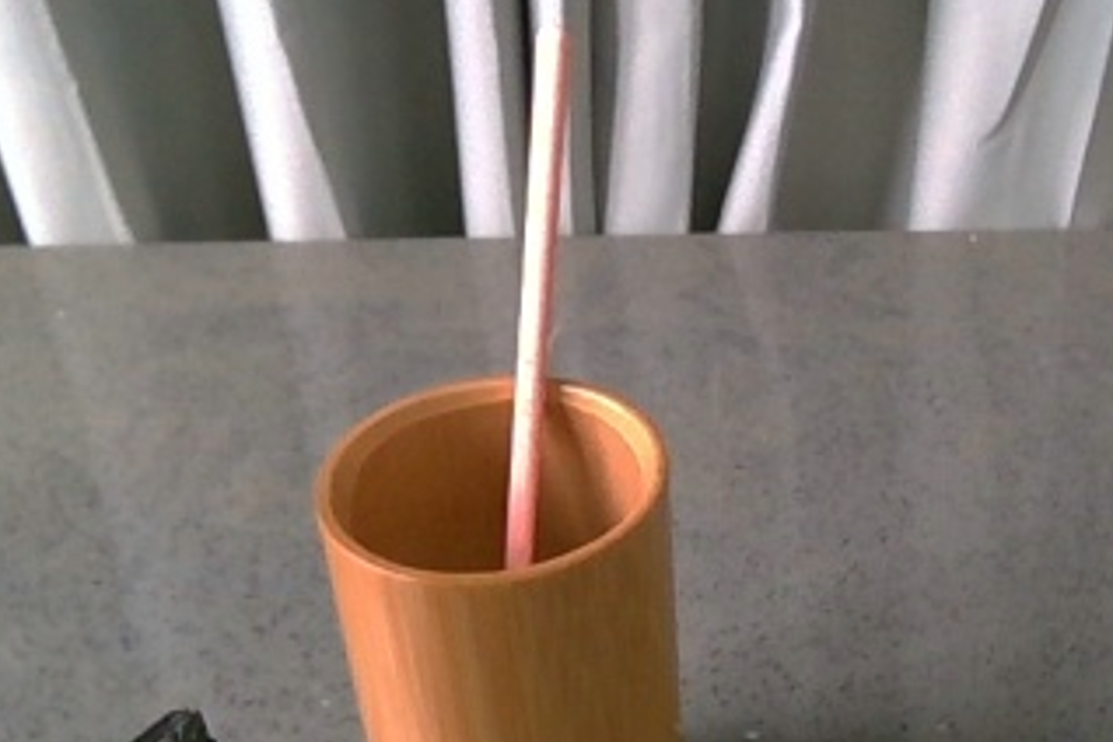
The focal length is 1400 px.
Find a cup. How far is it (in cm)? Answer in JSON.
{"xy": [519, 691], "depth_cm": 30.3}
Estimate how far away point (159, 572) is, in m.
0.497
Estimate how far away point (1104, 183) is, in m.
0.697
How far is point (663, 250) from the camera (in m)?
0.701
